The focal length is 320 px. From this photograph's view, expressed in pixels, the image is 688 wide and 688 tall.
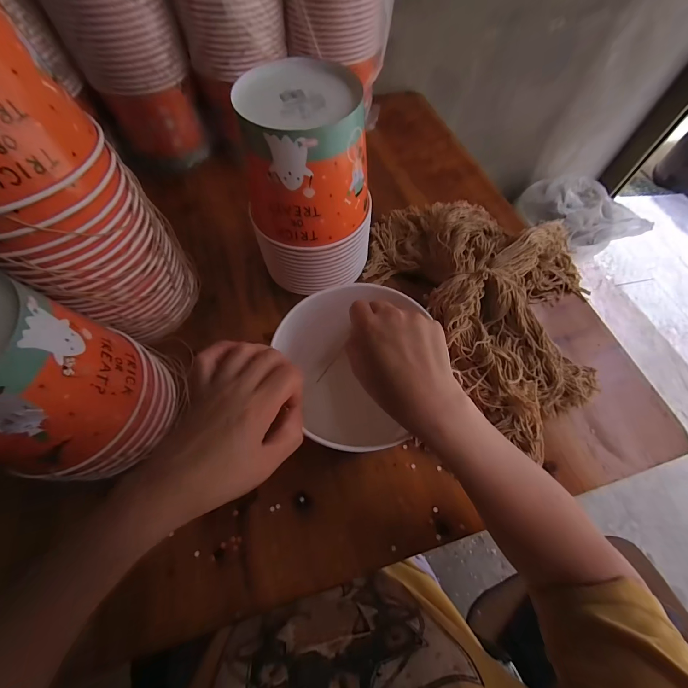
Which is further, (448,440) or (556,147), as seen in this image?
(556,147)

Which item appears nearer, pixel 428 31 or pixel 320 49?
pixel 320 49

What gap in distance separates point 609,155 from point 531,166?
296mm

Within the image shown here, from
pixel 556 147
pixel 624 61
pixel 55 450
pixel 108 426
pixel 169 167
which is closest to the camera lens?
pixel 55 450

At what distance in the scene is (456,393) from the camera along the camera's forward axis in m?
0.24

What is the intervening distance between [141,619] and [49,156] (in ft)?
1.41

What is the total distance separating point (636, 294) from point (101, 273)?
190.4cm

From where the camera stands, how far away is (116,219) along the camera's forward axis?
1.084 feet

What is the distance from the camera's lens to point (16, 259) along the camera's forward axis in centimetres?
28.9

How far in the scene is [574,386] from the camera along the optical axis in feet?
1.26

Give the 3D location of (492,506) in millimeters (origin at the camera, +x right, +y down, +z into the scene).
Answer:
(117, 127, 250)

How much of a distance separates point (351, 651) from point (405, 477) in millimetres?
172

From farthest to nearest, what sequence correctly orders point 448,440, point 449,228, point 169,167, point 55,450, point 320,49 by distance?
point 169,167 → point 320,49 → point 449,228 → point 55,450 → point 448,440

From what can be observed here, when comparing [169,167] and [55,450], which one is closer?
[55,450]

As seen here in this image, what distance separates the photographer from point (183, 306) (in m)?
0.46

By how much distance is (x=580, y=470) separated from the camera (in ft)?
1.23

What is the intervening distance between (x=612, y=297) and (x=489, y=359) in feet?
4.45

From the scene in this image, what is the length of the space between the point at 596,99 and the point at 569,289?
2.794 ft

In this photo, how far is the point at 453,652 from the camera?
212 mm

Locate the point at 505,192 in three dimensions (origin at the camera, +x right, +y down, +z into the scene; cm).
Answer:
(56.3, -52.6, 110.7)

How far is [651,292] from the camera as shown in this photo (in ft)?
4.75

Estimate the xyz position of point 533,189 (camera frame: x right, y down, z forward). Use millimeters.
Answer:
(618, -503, 1040)

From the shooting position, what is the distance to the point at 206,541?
343 millimetres
